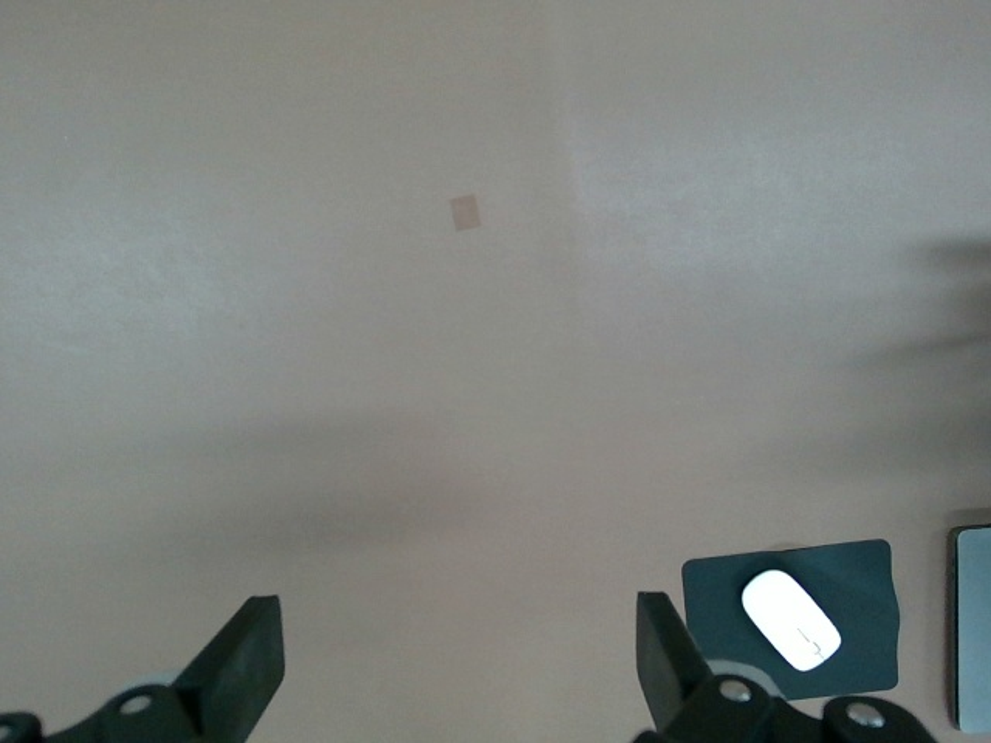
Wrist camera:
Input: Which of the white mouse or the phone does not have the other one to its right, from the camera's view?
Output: The phone
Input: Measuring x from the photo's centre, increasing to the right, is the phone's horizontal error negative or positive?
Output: Positive
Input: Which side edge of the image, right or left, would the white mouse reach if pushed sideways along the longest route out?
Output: Left
